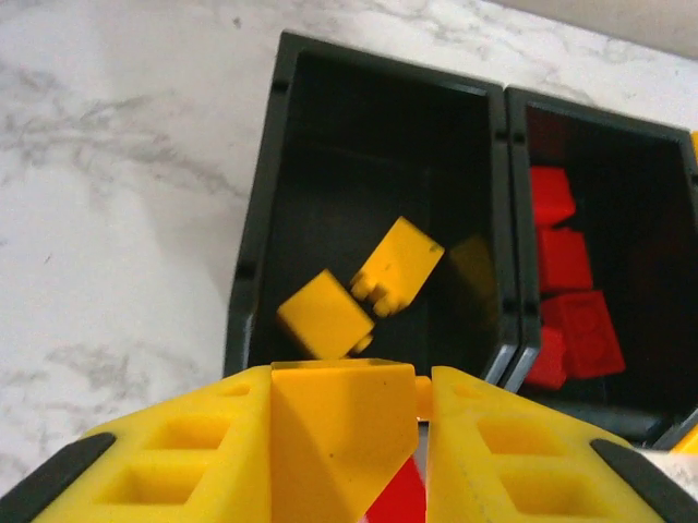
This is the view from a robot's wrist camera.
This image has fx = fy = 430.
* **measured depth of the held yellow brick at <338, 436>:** 82 mm.
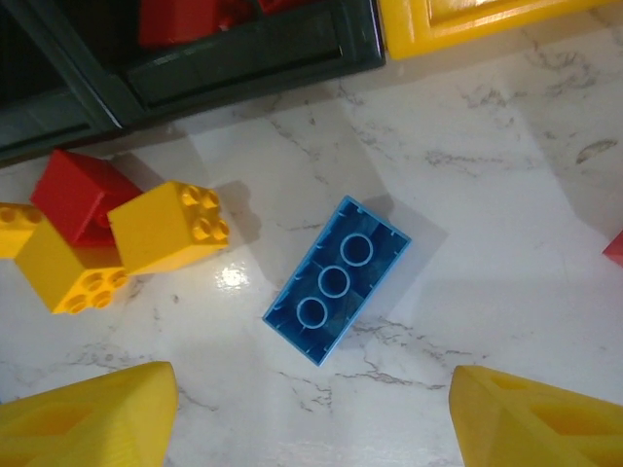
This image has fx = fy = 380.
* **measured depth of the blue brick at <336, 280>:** 158 mm.
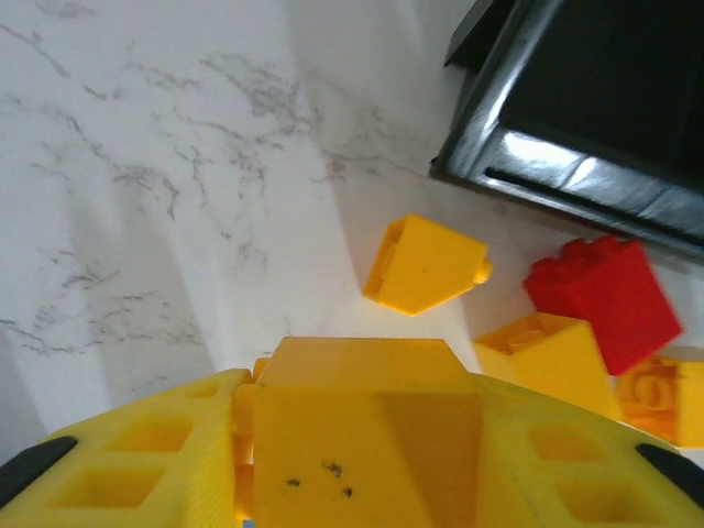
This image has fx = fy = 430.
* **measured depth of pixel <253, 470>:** 77 mm.
